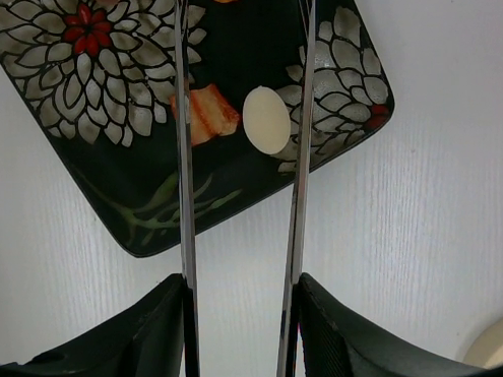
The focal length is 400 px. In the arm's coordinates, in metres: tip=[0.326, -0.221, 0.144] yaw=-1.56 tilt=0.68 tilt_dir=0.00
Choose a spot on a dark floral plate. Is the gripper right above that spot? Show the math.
Dark floral plate: at (87, 64)
Spot straight below the gripper: (240, 224)
Offset right in the image ≈ -0.093 m
Offset up in the image ≈ 0.104 m
Image right, in the arm's axes = (cos(yaw), sin(yaw)) = (cos(-1.56), sin(-1.56)) = (0.011, -1.000)
Image up, in the arm's axes = (-sin(yaw), cos(yaw)) = (1.000, 0.011)
Move = offset right · image right + offset up · image up = -0.093 · (0.011, -1.000) + 0.104 · (1.000, 0.011) = (0.103, 0.094) m
Target = tip + move = (0.326, -0.221) + (0.103, 0.094) = (0.429, -0.127) m
Distance to move = √(0.103² + 0.094²) = 0.139 m
Lined up (within 0.02 m)? 0.139 ≥ 0.02, so no
